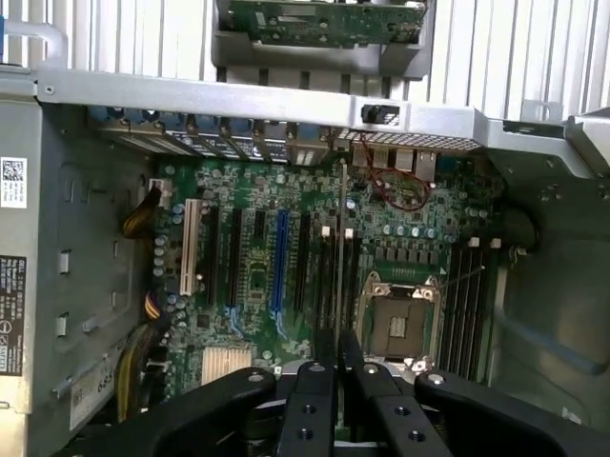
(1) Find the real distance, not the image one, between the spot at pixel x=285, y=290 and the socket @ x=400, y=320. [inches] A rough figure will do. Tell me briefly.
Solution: The socket @ x=400, y=320 lies at a distance from the spot at pixel x=285, y=290 of about 4 inches.
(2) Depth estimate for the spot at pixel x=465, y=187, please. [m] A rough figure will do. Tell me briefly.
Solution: From the viewpoint of this photo, the spot at pixel x=465, y=187 is 0.35 metres away.
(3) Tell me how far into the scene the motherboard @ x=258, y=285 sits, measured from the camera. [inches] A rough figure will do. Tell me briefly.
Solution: Relative to the camera, the motherboard @ x=258, y=285 sits at a depth of 14 inches.
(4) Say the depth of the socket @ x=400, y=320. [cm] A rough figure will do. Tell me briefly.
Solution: Relative to the camera, the socket @ x=400, y=320 sits at a depth of 36 centimetres.
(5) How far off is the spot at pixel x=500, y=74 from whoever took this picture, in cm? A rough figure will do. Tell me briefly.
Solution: Looking through the camera, the spot at pixel x=500, y=74 is about 37 centimetres away.
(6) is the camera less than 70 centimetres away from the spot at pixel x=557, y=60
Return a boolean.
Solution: true
